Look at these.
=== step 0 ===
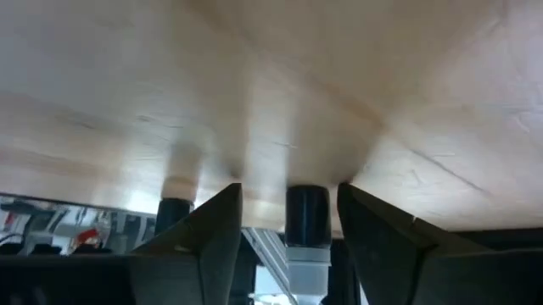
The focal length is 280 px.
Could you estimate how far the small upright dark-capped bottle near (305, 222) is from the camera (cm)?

10.8 cm

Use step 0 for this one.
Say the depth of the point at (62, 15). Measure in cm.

3.7 cm

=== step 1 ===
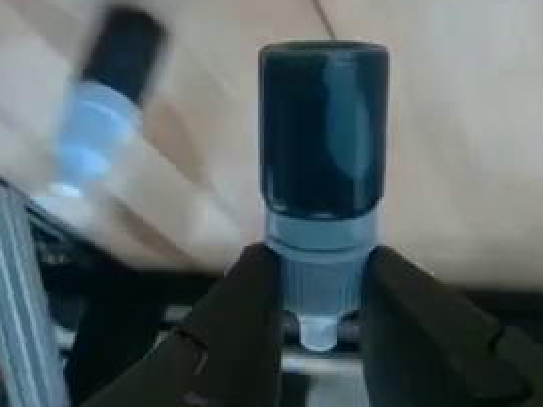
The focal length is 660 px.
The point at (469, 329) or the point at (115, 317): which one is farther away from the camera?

the point at (115, 317)

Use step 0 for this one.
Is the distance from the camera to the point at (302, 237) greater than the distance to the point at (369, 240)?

yes

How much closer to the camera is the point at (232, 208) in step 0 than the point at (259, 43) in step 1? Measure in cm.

8.0 cm

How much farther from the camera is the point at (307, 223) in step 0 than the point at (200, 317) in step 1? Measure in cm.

2.7 cm

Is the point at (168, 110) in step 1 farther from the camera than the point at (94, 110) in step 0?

yes

